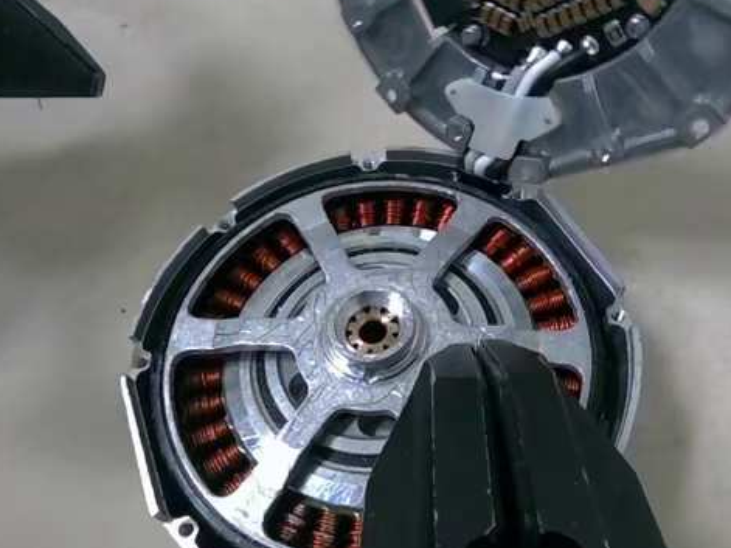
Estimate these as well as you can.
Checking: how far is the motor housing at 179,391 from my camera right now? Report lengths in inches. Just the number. 4
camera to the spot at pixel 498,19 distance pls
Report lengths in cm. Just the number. 12
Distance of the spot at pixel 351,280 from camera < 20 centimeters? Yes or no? Yes
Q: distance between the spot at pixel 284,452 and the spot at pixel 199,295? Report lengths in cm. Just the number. 4
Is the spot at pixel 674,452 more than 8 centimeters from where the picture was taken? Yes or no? Yes
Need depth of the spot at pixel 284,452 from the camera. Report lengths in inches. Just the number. 4
